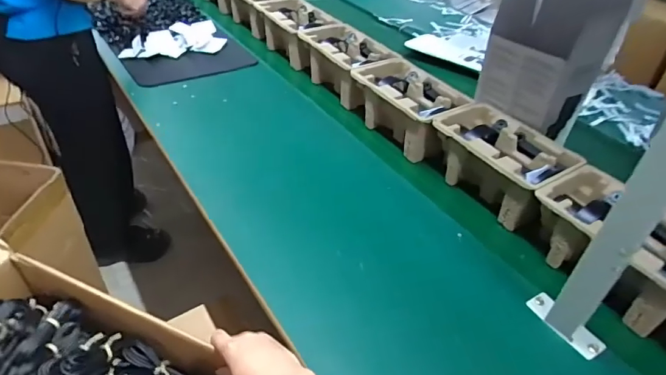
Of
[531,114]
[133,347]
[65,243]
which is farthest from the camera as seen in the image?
[65,243]

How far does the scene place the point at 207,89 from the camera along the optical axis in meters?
1.05

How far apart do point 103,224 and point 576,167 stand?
1.27 m

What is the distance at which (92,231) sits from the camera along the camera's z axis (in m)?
1.37

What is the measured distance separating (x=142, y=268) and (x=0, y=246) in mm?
1078

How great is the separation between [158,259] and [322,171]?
0.96m

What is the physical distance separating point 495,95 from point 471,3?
190.9cm

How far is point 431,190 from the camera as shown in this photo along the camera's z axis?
870 mm

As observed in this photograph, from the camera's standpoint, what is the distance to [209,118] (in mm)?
1026

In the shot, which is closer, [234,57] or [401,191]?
[401,191]

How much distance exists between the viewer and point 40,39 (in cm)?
102.1

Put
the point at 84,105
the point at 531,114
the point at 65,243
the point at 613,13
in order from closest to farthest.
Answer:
the point at 613,13 < the point at 531,114 < the point at 65,243 < the point at 84,105

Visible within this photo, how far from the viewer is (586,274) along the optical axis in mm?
577

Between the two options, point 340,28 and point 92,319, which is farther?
point 340,28

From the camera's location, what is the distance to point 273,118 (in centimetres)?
99.8

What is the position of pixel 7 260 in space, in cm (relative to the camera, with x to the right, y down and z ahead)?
(-41.4, 9.3, 58.1)

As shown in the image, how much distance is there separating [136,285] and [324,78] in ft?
3.19

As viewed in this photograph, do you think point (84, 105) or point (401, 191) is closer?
point (401, 191)

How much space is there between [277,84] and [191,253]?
2.308ft

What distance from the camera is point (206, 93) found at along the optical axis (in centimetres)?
103.6

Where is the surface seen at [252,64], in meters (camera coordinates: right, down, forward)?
(-0.206, -0.316, 1.178)

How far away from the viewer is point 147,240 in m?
1.56

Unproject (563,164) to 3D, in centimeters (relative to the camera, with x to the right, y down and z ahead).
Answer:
(40.2, -4.1, 79.8)
